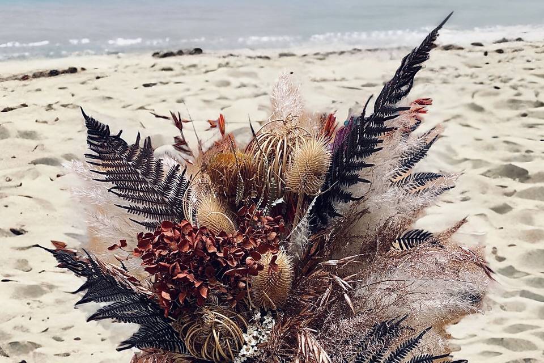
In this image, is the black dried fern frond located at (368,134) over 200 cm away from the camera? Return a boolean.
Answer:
False
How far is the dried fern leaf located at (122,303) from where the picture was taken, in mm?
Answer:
The depth is 944 mm.
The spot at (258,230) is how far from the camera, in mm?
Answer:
975 mm or so.
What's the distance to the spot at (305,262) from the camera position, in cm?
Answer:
About 105.5 cm from the camera.
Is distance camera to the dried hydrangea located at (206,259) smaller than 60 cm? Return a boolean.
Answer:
False
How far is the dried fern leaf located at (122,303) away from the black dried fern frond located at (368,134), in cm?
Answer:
The distance is about 35.1 cm.
